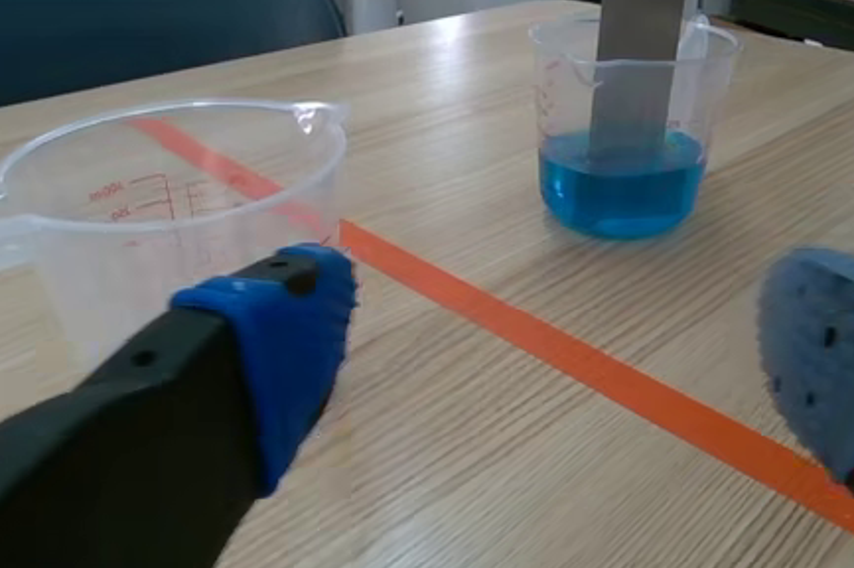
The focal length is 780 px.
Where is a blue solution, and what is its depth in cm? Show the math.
Pixel: (610, 198)
Edge pixels: (540, 183), (698, 186)
Apparent span = sqrt((698 - 540)**2 + (186 - 183)**2) = 158 px
Actual span ~ 7.2 cm
Distance from the camera = focal length * actual span / apparent span = 780 * 7.2 / 158 = 35.5 cm
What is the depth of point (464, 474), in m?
0.23
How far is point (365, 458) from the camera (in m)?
0.23
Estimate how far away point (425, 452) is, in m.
0.24
